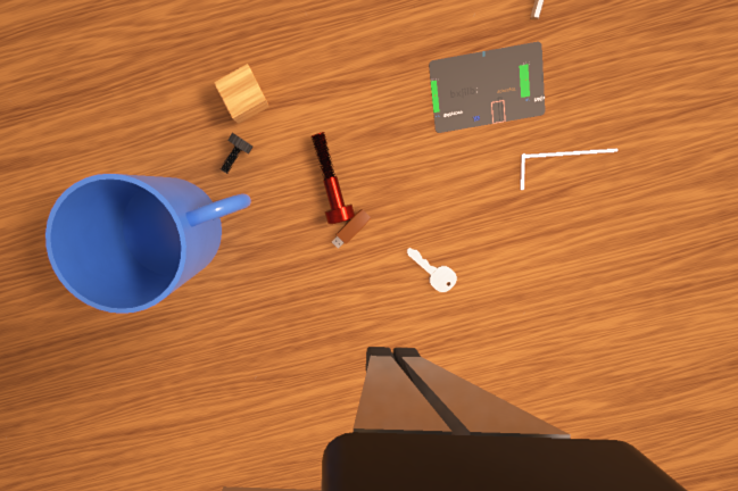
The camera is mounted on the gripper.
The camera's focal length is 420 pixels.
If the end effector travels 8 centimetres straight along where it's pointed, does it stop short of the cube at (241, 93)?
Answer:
Yes
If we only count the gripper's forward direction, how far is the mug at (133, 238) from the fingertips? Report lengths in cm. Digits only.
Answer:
19.9
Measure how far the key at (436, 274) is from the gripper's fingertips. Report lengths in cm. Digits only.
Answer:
21.6
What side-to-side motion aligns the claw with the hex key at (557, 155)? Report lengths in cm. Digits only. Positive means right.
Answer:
+16.2
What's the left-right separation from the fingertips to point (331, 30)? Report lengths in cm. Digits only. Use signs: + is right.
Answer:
-1.8
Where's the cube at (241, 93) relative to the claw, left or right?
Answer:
left
